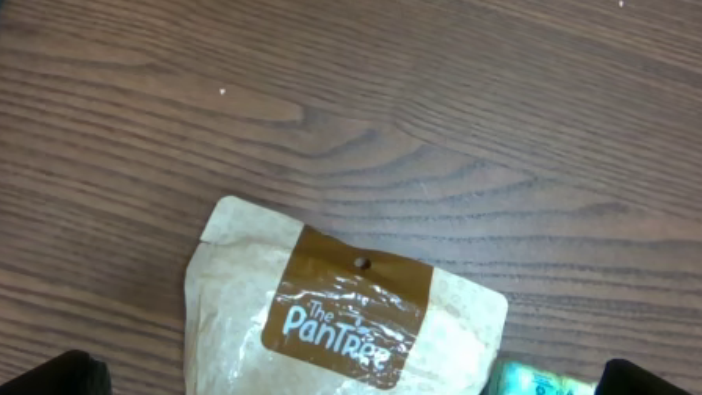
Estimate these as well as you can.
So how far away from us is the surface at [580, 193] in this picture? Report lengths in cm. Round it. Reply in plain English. The surface at [580, 193] is at a depth of 28 cm.
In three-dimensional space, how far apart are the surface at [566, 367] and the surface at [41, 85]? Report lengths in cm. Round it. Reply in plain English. The surface at [566, 367] and the surface at [41, 85] sit about 31 cm from each other.
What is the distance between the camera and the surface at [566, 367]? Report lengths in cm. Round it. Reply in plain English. The surface at [566, 367] sits 26 cm from the camera.
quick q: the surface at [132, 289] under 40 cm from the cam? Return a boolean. True
